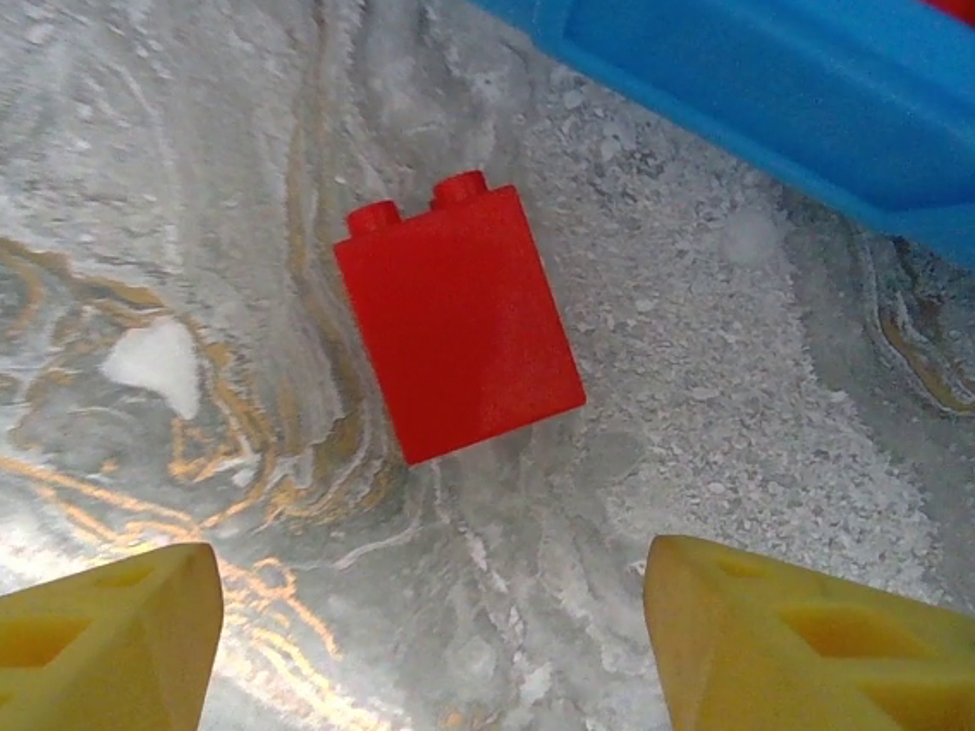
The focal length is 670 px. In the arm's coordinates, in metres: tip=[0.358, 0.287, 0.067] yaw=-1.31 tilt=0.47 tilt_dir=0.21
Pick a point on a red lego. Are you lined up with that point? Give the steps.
Red lego: at (449, 291)
Spot straight below the gripper: (427, 494)
Gap right in the picture ≈ 0.003 m
Gap up in the picture ≈ 0.039 m
Picture right, in the arm's axes = (cos(yaw), sin(yaw)) = (cos(-1.31), sin(-1.31)) = (0.258, -0.966)
Picture up, in the arm's axes = (-sin(yaw), cos(yaw)) = (0.966, 0.258)
Move = gap right × picture right + gap up × picture up = 0.003 × (0.258, -0.966) + 0.039 × (0.966, 0.258) = (0.038, 0.007) m
Target = tip + move = (0.358, 0.287) + (0.038, 0.007) = (0.396, 0.294) m
Length of the move = √(0.038² + 0.007²) = 0.039 m
Lined up (within 0.02 m)? 0.039 ≥ 0.02, so no
